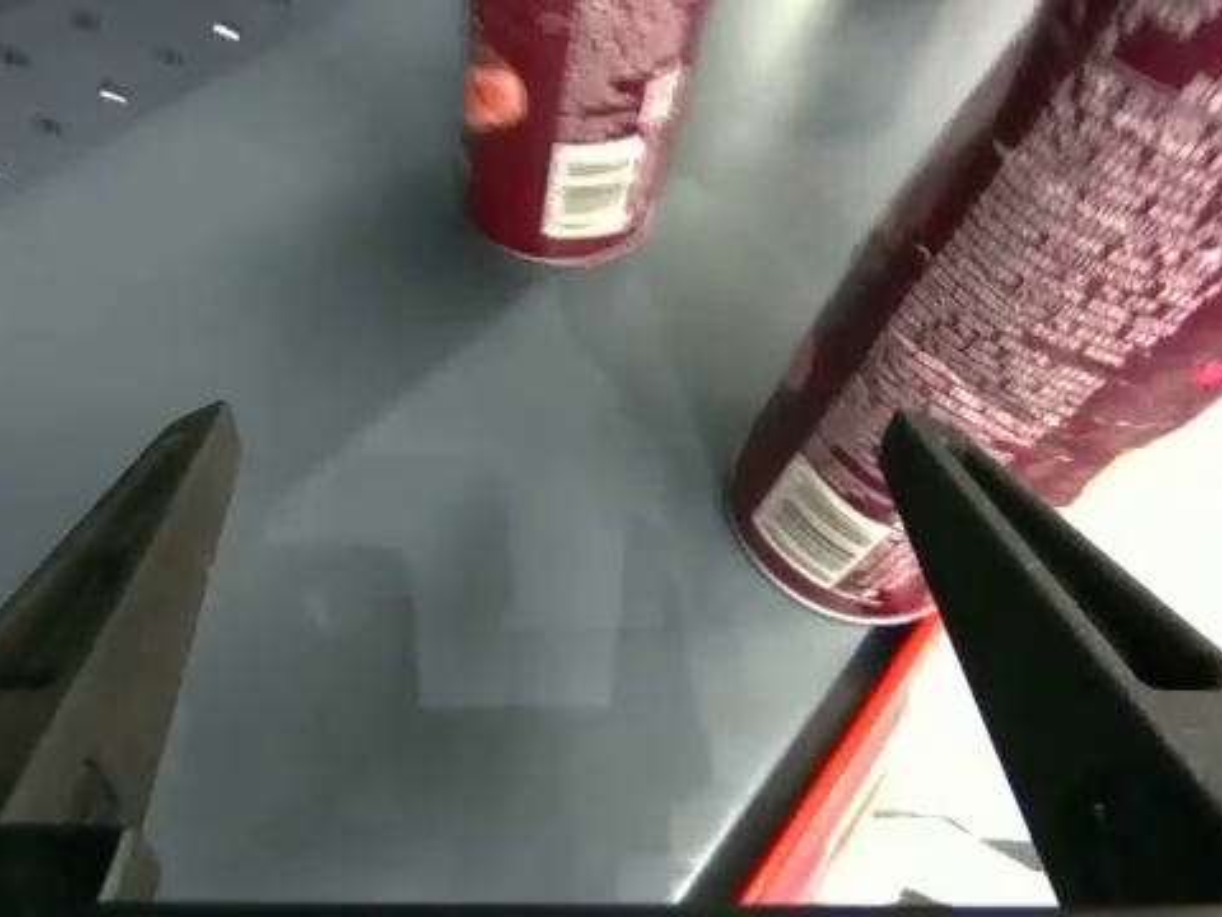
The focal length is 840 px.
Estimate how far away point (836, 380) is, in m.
0.16
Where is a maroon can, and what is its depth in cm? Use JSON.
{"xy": [1078, 289], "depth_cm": 11.1}
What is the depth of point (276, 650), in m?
0.19
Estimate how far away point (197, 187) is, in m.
0.27
